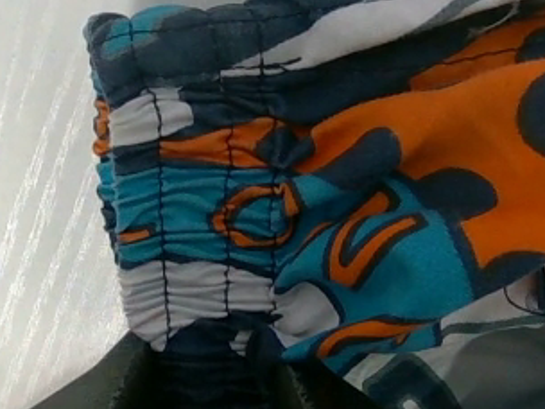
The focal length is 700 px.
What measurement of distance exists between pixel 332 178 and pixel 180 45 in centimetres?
3.6

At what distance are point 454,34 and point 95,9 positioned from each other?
72 mm

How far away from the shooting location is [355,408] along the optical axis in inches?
3.98

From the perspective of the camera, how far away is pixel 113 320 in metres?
0.156

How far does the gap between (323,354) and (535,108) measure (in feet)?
0.194

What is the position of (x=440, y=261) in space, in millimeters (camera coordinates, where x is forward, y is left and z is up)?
(131, -31, -11)

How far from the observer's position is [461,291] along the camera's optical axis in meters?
0.132

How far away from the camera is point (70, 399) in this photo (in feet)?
0.335

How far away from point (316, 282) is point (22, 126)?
0.240ft

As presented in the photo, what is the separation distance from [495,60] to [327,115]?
0.037 m

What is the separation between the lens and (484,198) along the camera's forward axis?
0.135 meters

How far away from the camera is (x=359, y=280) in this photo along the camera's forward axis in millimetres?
133

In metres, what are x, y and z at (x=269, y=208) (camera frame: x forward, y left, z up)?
(0.127, 0.001, -0.001)

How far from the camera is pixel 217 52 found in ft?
0.415

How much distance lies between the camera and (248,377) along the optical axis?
13.3cm

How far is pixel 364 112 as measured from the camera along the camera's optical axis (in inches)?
5.11

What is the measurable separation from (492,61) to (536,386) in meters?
0.074

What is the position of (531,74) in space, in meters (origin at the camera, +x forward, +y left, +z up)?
(0.130, -0.046, 0.023)
